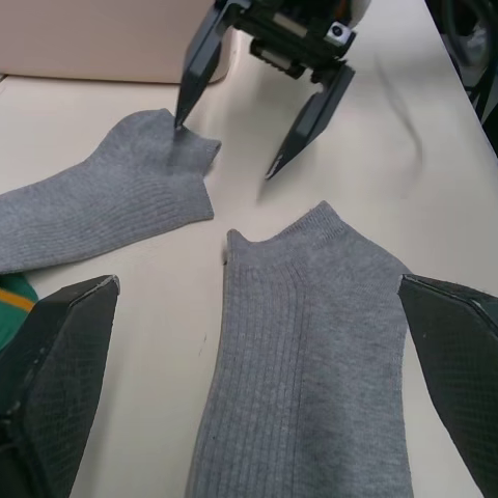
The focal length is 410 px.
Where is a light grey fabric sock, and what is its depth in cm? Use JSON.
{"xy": [302, 419], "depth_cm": 15.6}
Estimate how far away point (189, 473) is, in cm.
14.9
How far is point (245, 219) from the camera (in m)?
0.239
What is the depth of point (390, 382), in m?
0.165
